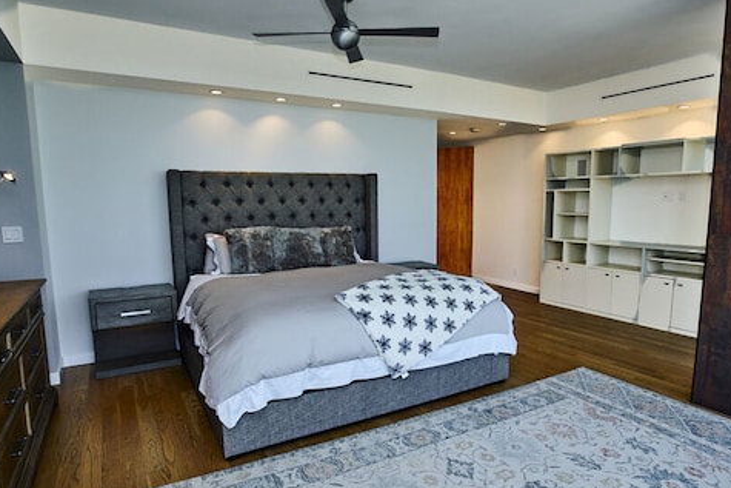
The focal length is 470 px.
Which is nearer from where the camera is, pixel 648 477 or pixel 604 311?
pixel 648 477

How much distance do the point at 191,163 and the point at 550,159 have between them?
404cm

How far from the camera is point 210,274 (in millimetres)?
3933

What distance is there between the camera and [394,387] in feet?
9.02

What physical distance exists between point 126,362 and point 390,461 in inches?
92.7

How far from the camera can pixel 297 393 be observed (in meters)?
2.41

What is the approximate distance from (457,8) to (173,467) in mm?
3203

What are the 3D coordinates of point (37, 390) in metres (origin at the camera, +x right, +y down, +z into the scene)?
(-1.76, 0.79, 2.63)

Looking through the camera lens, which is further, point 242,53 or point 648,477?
point 242,53

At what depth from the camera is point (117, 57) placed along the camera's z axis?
345 cm

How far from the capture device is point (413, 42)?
381 centimetres

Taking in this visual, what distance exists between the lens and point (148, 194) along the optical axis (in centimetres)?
399

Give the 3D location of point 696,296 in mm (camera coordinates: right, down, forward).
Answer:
(3062, 485, 4150)

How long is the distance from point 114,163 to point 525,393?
352 cm

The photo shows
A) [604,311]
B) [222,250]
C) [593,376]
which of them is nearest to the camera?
[593,376]

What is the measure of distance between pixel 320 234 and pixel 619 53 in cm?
304

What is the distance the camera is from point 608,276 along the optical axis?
16.2 ft

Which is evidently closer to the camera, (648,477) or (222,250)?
(648,477)

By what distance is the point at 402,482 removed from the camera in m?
2.09

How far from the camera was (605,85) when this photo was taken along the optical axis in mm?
4824

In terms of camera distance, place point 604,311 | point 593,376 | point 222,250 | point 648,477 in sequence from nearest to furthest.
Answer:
point 648,477
point 593,376
point 222,250
point 604,311

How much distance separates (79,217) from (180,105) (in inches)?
46.8

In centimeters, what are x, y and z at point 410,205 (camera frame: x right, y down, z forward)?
(50, -41, 516)
